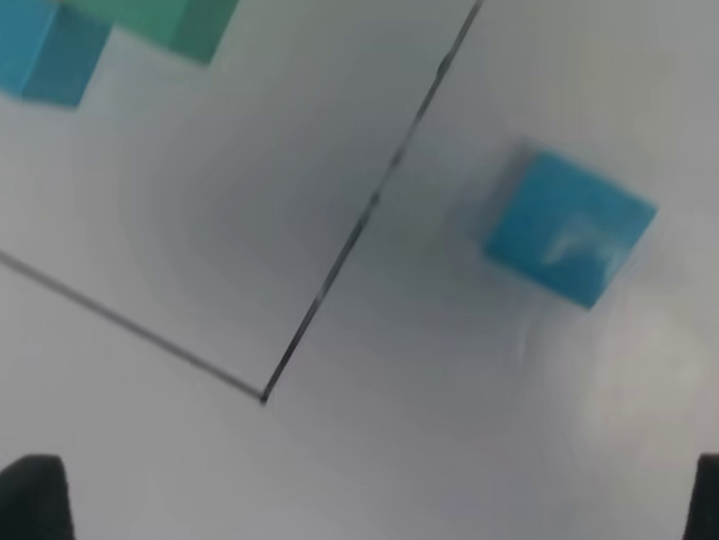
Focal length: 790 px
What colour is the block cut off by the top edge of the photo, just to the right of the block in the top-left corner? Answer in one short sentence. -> The block is green.
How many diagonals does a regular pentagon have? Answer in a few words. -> Five diagonals
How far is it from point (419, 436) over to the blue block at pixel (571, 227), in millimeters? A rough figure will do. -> 102
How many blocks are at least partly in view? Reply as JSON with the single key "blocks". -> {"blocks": 3}
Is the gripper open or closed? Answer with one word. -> Open
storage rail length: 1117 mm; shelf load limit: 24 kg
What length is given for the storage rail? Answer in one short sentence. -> The storage rail is 1117 mm long.
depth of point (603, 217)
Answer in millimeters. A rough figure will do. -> 249
